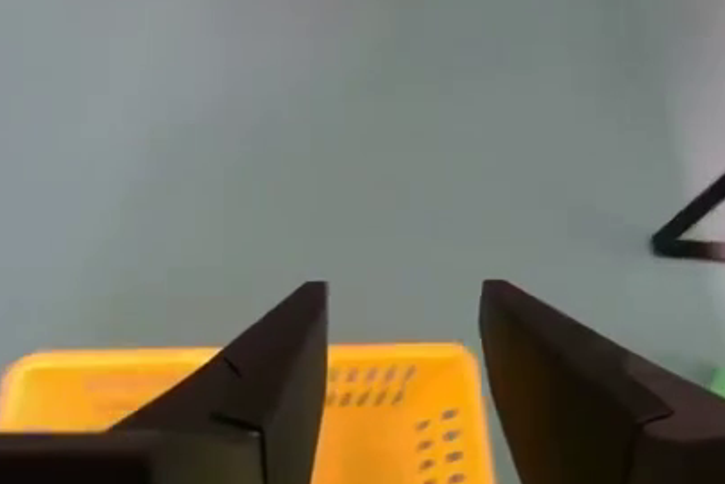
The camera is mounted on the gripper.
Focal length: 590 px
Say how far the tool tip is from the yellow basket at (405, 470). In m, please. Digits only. 0.150
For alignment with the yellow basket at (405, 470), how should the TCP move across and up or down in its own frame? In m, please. right: 0.006 and down: 0.122
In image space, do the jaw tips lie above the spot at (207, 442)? yes
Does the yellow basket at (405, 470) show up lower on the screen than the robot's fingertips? yes
